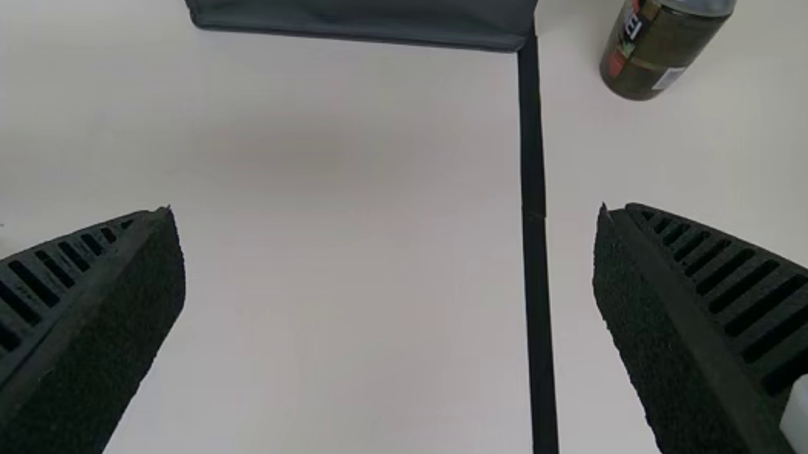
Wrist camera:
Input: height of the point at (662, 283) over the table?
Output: 34.8 cm.
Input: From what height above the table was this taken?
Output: 43.2 cm.
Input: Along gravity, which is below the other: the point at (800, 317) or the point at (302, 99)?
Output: The point at (302, 99).
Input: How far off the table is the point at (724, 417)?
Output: 36.2 cm.
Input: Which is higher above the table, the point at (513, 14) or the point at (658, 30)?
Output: The point at (658, 30).
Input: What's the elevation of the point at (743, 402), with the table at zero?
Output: 36.3 cm.
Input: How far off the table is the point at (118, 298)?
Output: 34.1 cm.
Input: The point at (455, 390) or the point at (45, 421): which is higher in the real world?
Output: The point at (45, 421).
